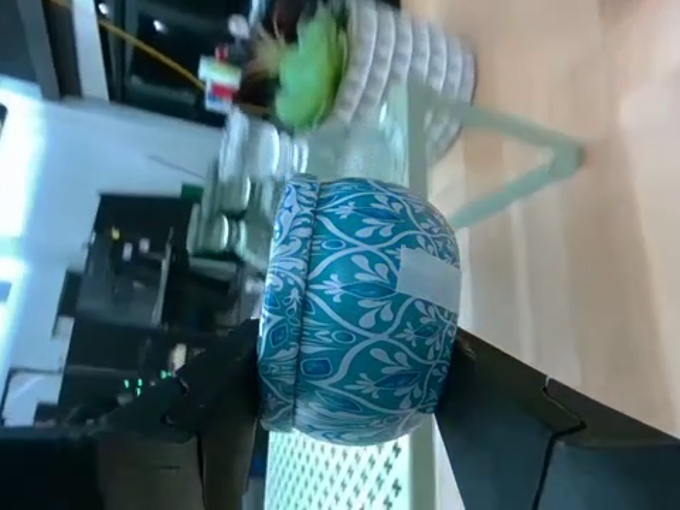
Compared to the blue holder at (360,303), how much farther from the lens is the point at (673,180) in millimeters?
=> Roughly 182 millimeters farther from the camera.
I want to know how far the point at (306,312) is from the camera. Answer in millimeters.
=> It's 82 millimeters away.
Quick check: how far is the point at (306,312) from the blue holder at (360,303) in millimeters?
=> It comes to 10 millimeters.
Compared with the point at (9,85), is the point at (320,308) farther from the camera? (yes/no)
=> no
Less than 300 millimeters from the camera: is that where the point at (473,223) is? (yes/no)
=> no
